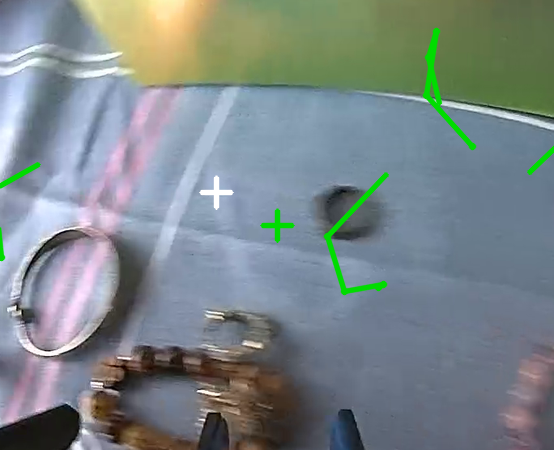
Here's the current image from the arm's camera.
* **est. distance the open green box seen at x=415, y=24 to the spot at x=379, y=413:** 5 inches.
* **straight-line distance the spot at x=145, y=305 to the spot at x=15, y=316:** 3 inches.
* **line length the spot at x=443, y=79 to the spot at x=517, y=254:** 3 inches.
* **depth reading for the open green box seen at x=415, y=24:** 7 inches.
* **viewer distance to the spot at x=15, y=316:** 8 inches.
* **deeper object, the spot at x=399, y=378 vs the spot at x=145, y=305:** The spot at x=145, y=305.
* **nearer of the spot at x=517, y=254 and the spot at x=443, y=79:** The spot at x=517, y=254.
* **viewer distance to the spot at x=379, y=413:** 6 inches.
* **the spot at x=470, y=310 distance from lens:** 6 inches.
